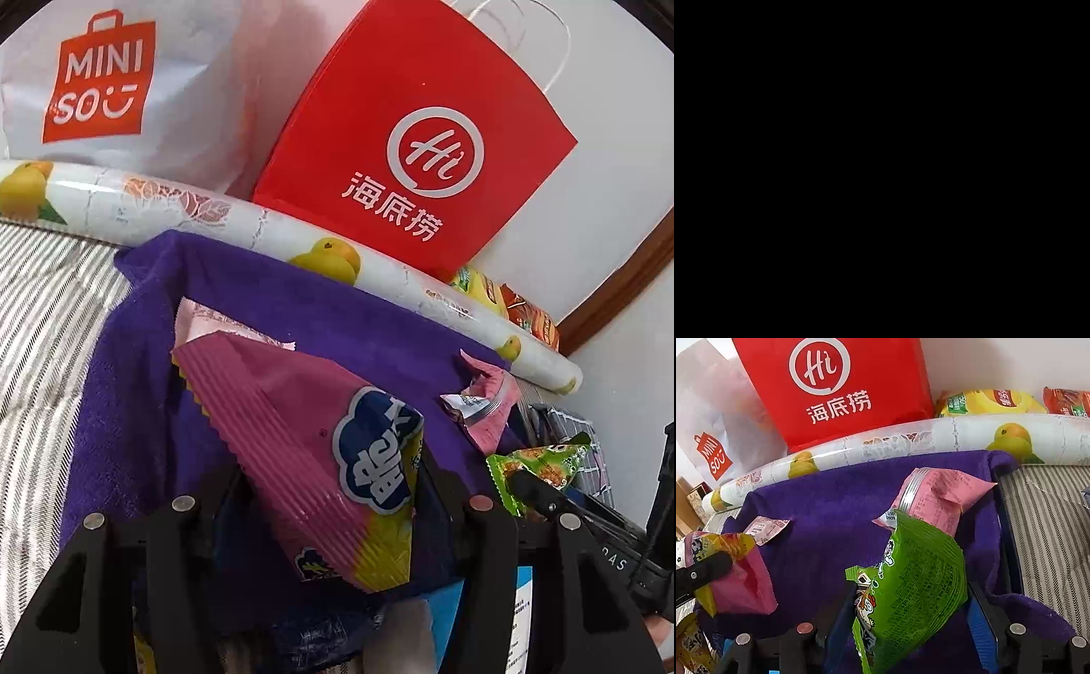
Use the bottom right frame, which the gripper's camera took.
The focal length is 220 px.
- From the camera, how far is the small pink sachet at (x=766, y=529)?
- Close to 10 in.
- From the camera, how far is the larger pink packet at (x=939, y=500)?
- Close to 6 in.
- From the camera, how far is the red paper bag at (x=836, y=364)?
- Close to 9 in.
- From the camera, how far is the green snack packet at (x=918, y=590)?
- Close to 3 in.
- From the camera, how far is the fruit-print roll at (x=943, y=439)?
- Close to 8 in.
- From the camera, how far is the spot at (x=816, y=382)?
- Close to 9 in.
